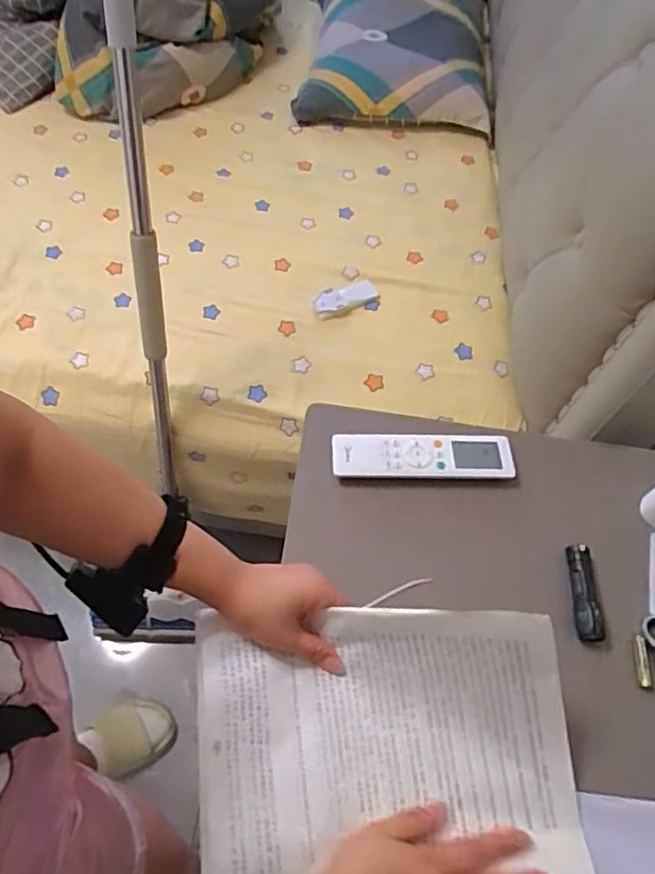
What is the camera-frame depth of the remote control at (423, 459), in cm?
66.3
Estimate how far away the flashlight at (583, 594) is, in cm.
60.1
